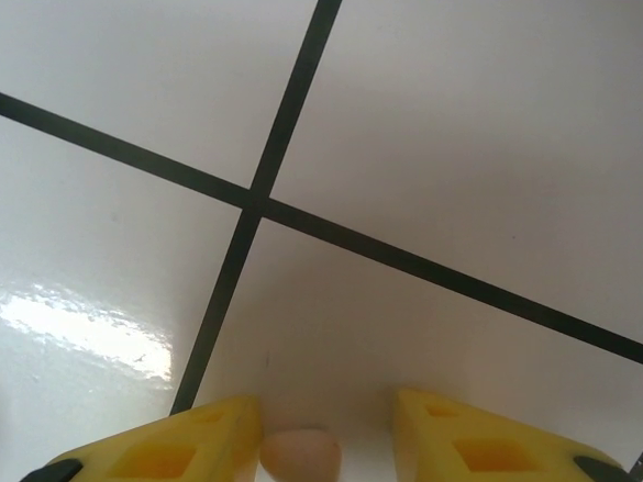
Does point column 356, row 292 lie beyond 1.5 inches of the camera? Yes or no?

yes

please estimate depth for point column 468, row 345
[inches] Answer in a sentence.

The camera is separated from point column 468, row 345 by 3.5 inches.

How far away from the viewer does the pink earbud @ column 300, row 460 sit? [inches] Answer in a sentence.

From the lens, the pink earbud @ column 300, row 460 is about 3.6 inches away.

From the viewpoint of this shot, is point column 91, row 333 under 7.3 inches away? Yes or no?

yes

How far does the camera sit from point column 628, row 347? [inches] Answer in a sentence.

Along the camera's viewing axis, point column 628, row 347 is 3.5 inches out.

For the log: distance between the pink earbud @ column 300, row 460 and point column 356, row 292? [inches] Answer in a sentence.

The segment joining the pink earbud @ column 300, row 460 and point column 356, row 292 has a length of 1.5 inches.

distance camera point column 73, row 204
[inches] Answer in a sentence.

In this image, the depth of point column 73, row 204 is roughly 3.2 inches.

